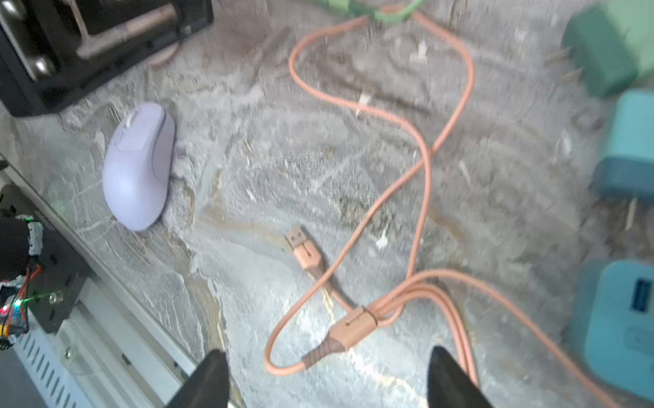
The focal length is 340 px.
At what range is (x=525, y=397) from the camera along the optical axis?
0.189m

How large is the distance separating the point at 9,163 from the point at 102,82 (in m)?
0.444

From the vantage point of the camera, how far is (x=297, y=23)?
11.25 inches

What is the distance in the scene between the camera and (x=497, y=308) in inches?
7.84

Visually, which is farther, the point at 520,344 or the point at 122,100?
the point at 122,100

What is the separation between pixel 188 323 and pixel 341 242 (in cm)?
14.7

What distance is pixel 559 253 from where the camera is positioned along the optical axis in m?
0.189

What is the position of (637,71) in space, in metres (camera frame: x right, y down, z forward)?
(0.153, -0.062, 0.163)

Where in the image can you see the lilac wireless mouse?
(139, 168)

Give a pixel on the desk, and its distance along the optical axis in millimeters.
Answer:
[389,380], 219 millimeters

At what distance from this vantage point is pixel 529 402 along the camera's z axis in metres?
0.188

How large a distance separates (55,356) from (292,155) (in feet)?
1.010

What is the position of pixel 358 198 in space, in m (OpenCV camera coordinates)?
(0.022, -0.005, 0.242)

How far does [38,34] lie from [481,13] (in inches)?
9.53

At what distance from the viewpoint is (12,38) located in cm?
11.8

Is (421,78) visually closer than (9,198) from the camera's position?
Yes

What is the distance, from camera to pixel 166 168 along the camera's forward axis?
1.044 ft

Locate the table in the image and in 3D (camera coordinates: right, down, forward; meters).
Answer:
[263, 146], at (-0.053, -0.046, 0.283)

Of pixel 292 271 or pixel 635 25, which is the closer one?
pixel 635 25

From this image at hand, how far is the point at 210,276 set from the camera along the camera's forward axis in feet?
0.942
